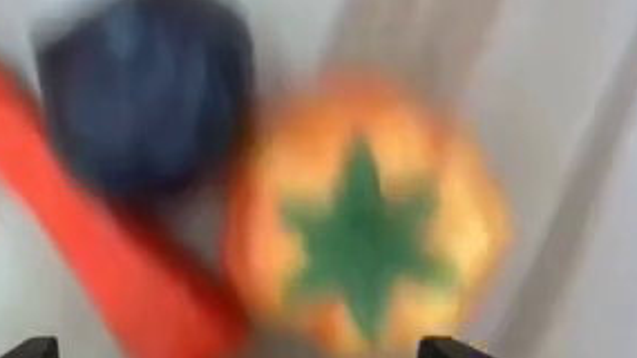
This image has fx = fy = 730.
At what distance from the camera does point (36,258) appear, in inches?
9

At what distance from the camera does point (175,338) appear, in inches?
8

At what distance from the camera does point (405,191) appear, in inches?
7

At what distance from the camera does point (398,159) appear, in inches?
7

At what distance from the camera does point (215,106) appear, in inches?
7

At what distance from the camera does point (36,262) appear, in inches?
9

